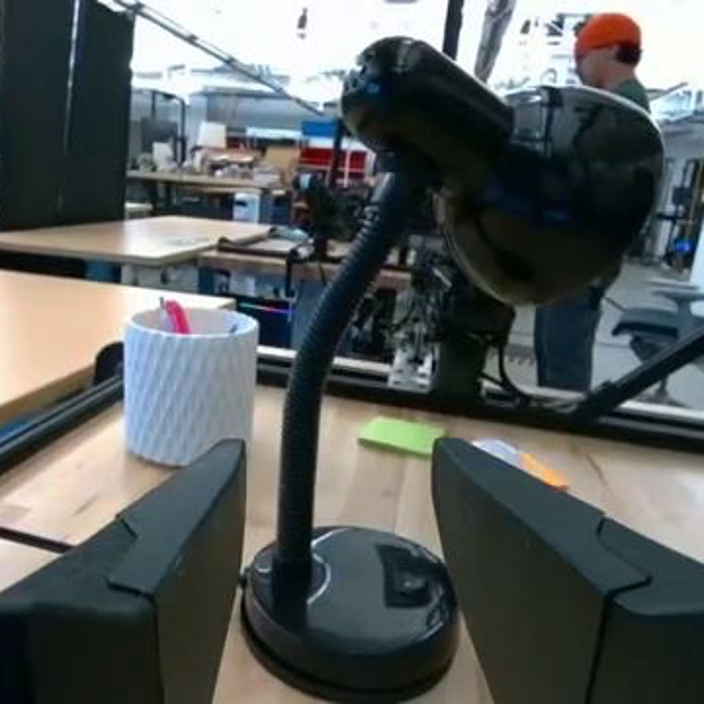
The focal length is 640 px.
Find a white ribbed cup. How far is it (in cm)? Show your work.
Pixel: (188, 382)
Edge pixels: (123, 380), (252, 387)
Span in the image = sqrt((252 - 123)^2 + (387 - 380)^2) = 129 px
Actual span ≈ 10.8 cm
Distance from the camera = focal length * actual span / span in the image = 640 * 10.8 / 129 = 53.6 cm
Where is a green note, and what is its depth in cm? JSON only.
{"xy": [403, 435], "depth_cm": 64.5}
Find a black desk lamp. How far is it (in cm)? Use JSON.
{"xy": [302, 411], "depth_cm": 33.6}
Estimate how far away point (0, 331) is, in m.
0.975
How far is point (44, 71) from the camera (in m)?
2.258
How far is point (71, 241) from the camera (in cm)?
214.3
